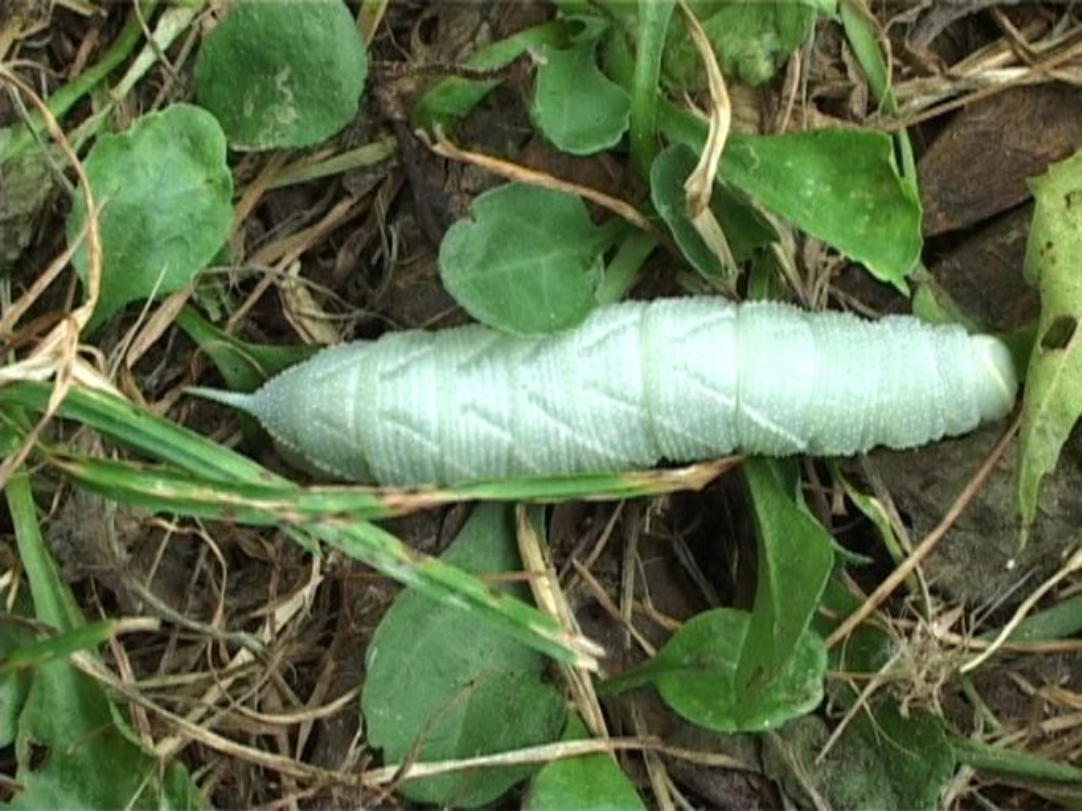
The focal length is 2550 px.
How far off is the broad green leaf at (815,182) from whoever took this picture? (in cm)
Somewhere near 23cm.
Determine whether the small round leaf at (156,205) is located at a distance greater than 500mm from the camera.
No
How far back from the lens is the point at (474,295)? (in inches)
Somewhere near 9in.
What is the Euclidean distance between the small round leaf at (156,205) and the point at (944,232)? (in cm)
Approximately 7cm.
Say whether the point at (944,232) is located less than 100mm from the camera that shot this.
No
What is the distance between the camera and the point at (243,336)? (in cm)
24cm.
